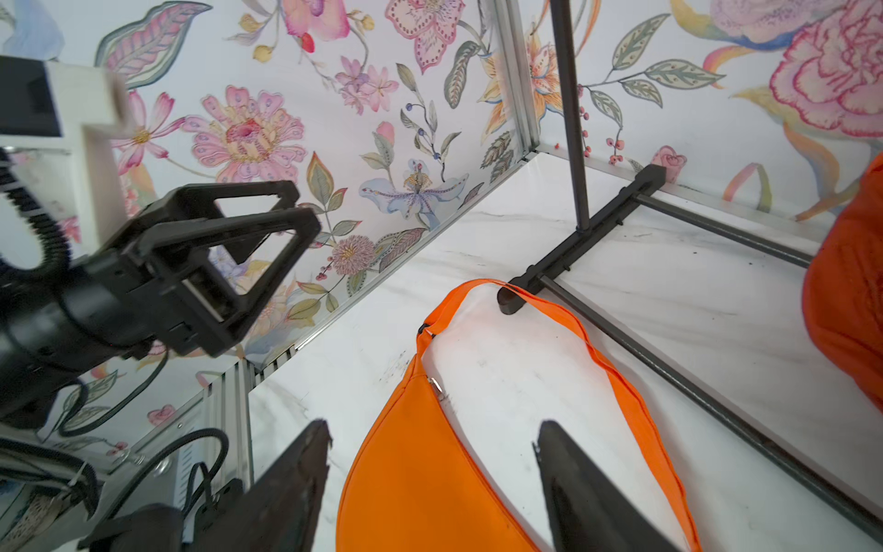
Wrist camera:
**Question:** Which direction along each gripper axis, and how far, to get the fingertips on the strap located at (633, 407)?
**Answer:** In the end effector's own frame, reaching the strap located at (633, 407) takes a move of 19.2 cm right, 15.8 cm down and 14.6 cm forward.

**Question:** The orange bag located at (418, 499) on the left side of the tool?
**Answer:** Yes.

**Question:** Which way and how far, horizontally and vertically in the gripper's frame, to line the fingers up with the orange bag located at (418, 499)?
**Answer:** To center the orange bag located at (418, 499) on the tool axis, the gripper moves 1.4 cm left and 25.1 cm down.

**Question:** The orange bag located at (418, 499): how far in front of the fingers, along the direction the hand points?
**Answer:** The forward distance from the fingertips along the approach axis to the orange bag located at (418, 499) is 11.8 cm.

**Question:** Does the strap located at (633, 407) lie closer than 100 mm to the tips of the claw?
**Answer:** No.

